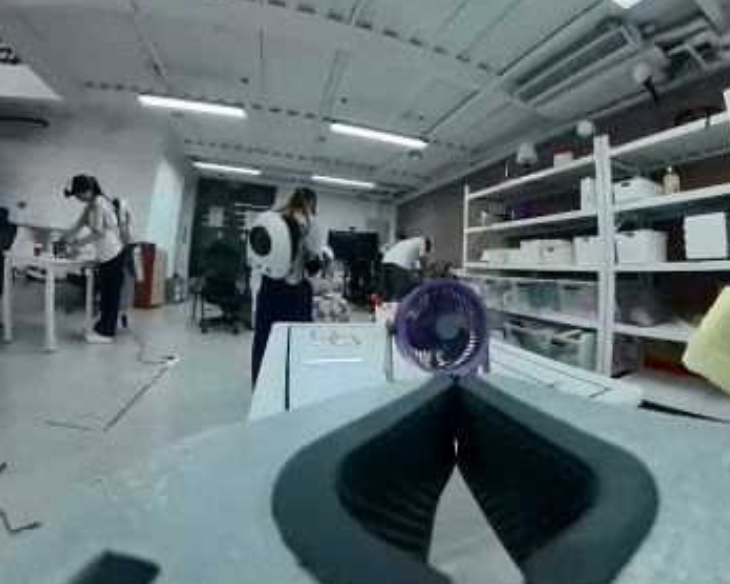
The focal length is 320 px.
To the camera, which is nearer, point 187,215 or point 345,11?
point 345,11

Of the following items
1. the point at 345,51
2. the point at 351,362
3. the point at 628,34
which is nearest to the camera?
the point at 351,362

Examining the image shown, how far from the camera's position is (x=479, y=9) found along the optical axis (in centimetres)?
166.7

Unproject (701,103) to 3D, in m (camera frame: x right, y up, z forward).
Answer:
(2.573, 1.367, 1.271)

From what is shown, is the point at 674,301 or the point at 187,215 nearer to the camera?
the point at 674,301

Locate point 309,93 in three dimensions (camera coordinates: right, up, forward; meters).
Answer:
(-0.775, 2.290, 3.386)

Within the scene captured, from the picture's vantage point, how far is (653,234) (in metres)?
1.51

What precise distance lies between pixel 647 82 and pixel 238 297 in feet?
16.41

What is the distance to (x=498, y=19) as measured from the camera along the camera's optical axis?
172.7 cm

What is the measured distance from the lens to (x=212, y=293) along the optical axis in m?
4.25

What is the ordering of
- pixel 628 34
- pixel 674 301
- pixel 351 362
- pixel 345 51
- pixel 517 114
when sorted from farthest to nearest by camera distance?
pixel 517 114 → pixel 345 51 → pixel 674 301 → pixel 628 34 → pixel 351 362

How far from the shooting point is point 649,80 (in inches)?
52.66

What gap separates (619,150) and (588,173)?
1.700 ft

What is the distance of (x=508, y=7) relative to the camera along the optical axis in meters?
1.56

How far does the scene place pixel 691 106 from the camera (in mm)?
1363

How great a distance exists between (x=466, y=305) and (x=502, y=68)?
3018mm

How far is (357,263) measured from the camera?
20.632 ft

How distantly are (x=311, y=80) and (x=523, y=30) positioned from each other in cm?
231.8

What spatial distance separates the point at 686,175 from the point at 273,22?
356.6 cm

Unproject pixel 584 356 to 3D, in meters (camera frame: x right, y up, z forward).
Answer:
(1.573, -0.556, 2.023)

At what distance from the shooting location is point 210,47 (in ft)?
8.38

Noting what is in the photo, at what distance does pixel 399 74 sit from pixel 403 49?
0.56 metres

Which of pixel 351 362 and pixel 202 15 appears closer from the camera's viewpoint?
pixel 351 362
